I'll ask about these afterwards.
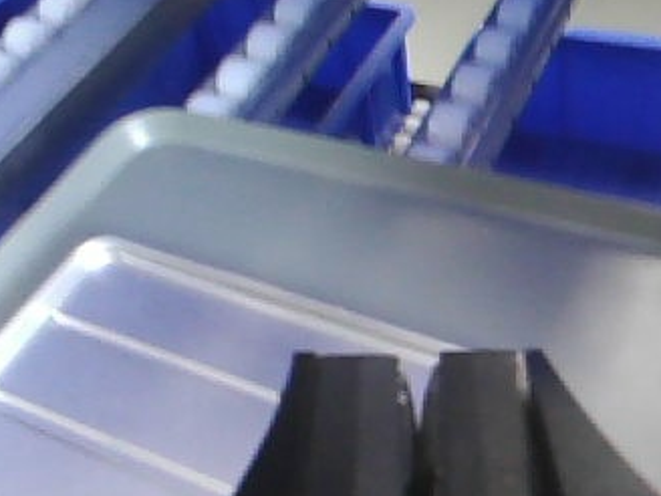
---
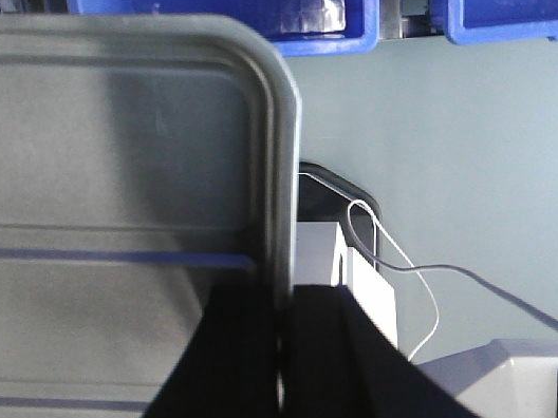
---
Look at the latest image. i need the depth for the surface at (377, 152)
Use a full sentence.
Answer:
Along the camera's viewing axis, the surface at (377, 152) is 104.8cm out.
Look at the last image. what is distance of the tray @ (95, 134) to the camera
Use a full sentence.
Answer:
The scene depth at the tray @ (95, 134) is 10.5cm.
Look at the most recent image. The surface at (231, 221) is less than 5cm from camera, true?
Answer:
no
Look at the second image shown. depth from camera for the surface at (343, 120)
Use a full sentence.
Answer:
Seen from the camera, the surface at (343, 120) lies at a depth of 104.5cm.
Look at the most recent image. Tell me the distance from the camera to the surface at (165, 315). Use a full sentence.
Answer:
Seen from the camera, the surface at (165, 315) lies at a depth of 12.8cm.
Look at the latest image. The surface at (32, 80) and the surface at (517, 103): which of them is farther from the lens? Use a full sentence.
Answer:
Between the surface at (517, 103) and the surface at (32, 80), the one that lies farther from the camera is the surface at (517, 103).
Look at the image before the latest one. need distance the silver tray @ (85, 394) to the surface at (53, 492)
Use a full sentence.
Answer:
Measured point to point, the silver tray @ (85, 394) and the surface at (53, 492) are 4.5cm apart.
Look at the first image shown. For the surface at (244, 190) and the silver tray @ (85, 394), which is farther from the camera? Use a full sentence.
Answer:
Of the surface at (244, 190) and the silver tray @ (85, 394), the camera is farther from the surface at (244, 190).
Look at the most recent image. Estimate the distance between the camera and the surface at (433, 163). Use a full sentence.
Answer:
The surface at (433, 163) has a depth from the camera of 104.1cm.
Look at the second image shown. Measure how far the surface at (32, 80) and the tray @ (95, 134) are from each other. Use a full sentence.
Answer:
The surface at (32, 80) and the tray @ (95, 134) sit about 2.0cm from each other.
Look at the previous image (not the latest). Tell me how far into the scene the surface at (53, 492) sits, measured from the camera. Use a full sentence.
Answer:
Looking through the camera, the surface at (53, 492) is about 41.9cm away.
